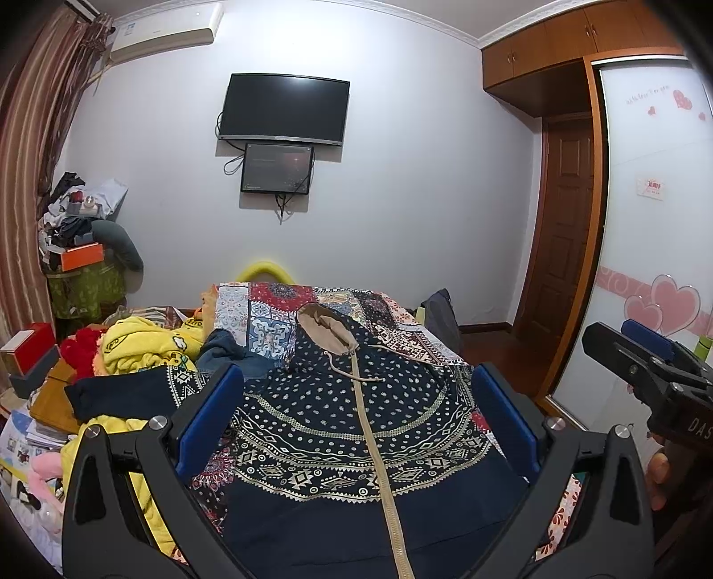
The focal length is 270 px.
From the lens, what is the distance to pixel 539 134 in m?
1.789

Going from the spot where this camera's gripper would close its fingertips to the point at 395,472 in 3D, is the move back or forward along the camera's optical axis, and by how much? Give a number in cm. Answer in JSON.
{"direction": "forward", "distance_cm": 19.0}

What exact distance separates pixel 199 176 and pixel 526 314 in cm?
276.2

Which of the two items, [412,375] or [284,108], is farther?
[284,108]

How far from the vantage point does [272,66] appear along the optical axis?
1227 mm

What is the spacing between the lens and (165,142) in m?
1.208

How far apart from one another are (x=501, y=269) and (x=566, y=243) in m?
0.643

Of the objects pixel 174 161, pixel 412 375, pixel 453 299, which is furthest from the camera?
pixel 453 299

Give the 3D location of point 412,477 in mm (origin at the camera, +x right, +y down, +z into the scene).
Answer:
(75, 260, 307)

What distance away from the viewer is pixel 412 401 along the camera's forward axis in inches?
20.94

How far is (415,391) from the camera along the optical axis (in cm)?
55.9

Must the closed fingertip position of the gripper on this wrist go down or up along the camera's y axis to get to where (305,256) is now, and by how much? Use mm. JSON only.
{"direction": "up", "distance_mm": 241}

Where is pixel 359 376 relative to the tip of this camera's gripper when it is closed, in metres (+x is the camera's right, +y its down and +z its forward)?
(0.005, 0.158, 0.450)

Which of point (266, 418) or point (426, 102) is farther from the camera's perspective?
point (426, 102)

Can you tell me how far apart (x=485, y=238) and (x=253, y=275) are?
5.761 feet

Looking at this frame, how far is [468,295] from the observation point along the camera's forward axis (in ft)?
6.994

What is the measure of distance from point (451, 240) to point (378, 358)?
154.5 centimetres

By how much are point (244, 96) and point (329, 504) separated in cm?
179.9

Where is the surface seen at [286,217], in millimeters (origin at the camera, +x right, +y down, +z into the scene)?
(-430, -435, 1582)

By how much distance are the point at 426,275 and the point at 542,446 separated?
1.961m

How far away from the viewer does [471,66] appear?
1.514 meters

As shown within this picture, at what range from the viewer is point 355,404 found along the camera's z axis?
0.507 meters

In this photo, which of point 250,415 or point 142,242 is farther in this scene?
point 142,242

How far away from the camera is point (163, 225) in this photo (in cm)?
136.6

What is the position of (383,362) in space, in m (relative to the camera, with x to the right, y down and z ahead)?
(0.061, 0.173, 0.627)

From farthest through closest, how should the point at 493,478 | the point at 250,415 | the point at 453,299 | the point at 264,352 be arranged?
the point at 453,299 → the point at 264,352 → the point at 250,415 → the point at 493,478

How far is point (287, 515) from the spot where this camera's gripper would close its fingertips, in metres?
0.287
